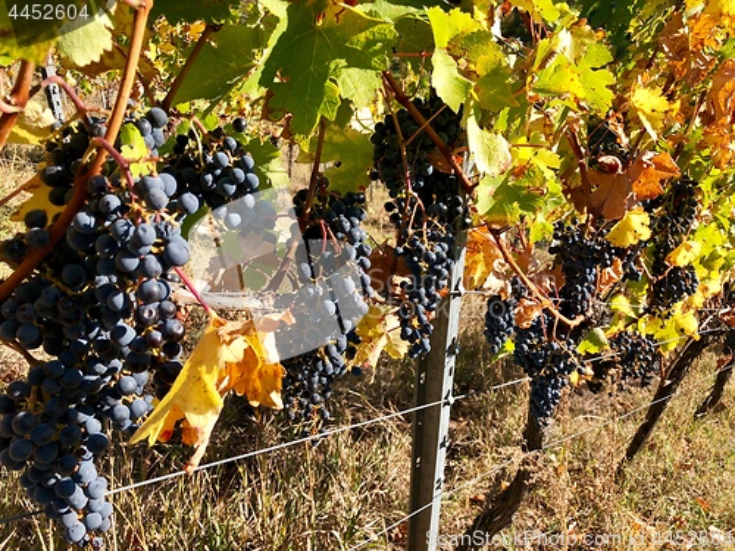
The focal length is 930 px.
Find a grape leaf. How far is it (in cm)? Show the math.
Location: (215, 381)
Opposite edges: (149, 444), (287, 315)
Span in the image = √((287 - 149)² + (444 - 315)²) = 189 px
Real span ≈ 14.3 cm
Distance = focal length × real span / span in the image = 930 × 14.3 / 189 = 70.4 cm
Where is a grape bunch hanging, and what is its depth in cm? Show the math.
Location: (422, 210)
Opposite edges: (419, 99), (425, 351)
Span in the image = √((425 - 419)² + (351 - 99)²) = 252 px
Real span ≈ 24.3 cm
Distance = focal length × real span / span in the image = 930 × 24.3 / 252 = 89.7 cm
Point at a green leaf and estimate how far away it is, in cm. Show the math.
Location: (224, 62)
Opposite edges: (175, 102), (263, 27)
Span in the image = √((263 - 175)² + (102 - 27)²) = 116 px
Real span ≈ 9.8 cm
Distance = focal length × real span / span in the image = 930 × 9.8 / 116 = 78.6 cm
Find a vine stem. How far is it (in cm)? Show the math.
Location: (305, 212)
Opposite edges: (275, 290), (325, 121)
Span in the image = √((325 - 275)² + (290 - 121)²) = 176 px
Real span ≈ 15.9 cm
Distance = focal length × real span / span in the image = 930 × 15.9 / 176 = 84.0 cm
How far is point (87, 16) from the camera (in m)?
0.63
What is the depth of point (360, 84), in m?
0.75
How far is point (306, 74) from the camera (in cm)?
74.4
